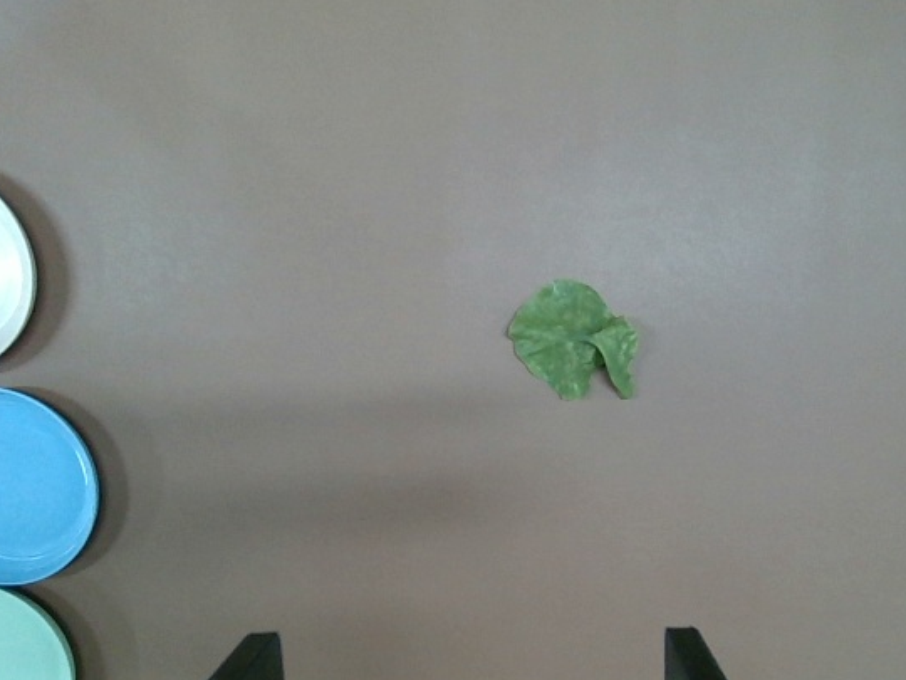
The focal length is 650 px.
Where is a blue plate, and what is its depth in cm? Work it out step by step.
Position in the image: (36, 465)
Edge pixels: (38, 400), (38, 580)
Apparent span = 580 - 400 = 180 px
Real span ≈ 18.2 cm
Distance = focal length · real span / apparent span = 650 · 18.2 / 180 = 65.7 cm
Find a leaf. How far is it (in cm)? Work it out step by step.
Position in the image: (566, 333)
Edge pixels: (530, 300), (630, 395)
Apparent span = √((630 - 530)² + (395 - 300)²) = 138 px
Real span ≈ 12.9 cm
Distance = focal length · real span / apparent span = 650 · 12.9 / 138 = 60.8 cm
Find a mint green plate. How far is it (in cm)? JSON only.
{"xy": [24, 652], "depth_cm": 66.8}
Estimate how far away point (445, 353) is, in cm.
62.0
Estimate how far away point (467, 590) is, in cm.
65.6
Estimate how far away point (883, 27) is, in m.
0.557
